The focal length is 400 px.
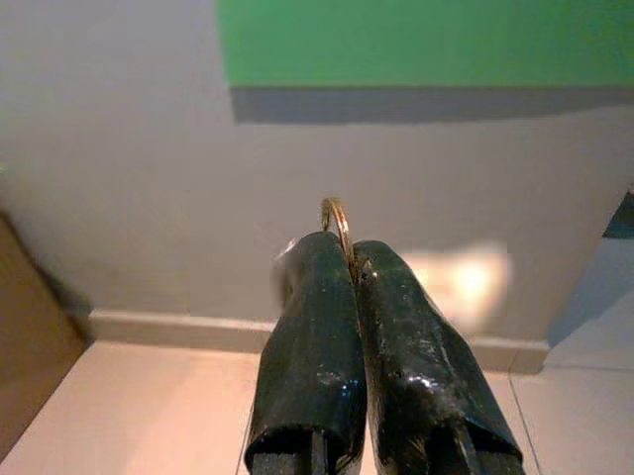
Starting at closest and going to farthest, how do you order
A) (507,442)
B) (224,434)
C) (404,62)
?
(507,442), (404,62), (224,434)

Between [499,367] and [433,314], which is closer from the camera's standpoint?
[433,314]

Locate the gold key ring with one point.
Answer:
(338, 213)

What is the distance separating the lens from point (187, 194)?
2.297 ft

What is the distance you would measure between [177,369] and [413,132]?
71.3 centimetres

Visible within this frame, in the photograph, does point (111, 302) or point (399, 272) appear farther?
point (111, 302)

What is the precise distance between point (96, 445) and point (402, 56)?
0.905 meters

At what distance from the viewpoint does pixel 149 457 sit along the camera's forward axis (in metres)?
0.766

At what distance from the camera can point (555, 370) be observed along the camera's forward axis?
0.852 meters

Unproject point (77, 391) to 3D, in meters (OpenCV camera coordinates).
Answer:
(-0.529, 0.360, 0.869)

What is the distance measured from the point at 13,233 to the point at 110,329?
301 millimetres

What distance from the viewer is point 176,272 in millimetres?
822

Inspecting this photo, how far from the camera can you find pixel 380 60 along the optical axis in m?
0.520

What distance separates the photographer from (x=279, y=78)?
548 millimetres

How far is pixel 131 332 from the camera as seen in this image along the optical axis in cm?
93.5

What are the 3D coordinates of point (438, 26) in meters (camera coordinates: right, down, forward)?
(0.150, -0.250, 0.489)

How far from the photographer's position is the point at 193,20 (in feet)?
1.713

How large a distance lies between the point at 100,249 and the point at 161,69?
43.2 cm
